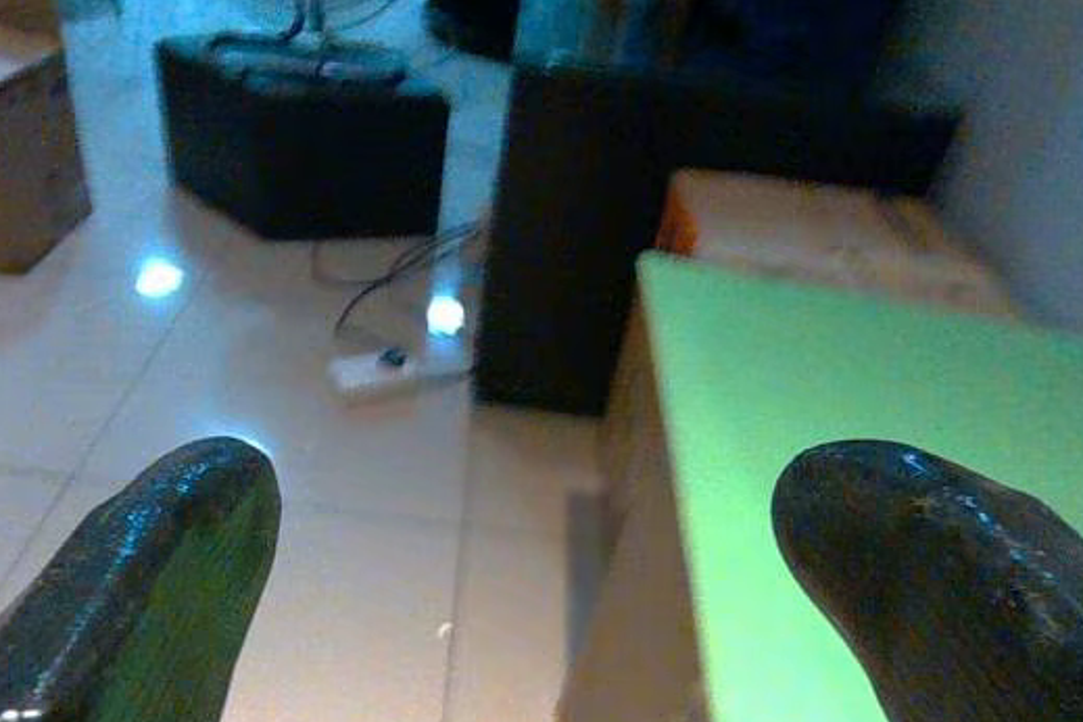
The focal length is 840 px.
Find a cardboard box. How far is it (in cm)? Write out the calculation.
Location: (825, 234)
Opposite edges: (665, 206), (980, 261)
Size in the image = √((980 - 665)² + (261 - 206)²) = 320 px
Actual size ≈ 33.1 cm
Distance from the camera = focal length · actual size / size in the image = 840 · 33.1 / 320 = 86.9 cm
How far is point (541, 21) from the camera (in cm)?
103.6
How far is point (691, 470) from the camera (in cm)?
49.9
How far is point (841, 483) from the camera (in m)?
0.091
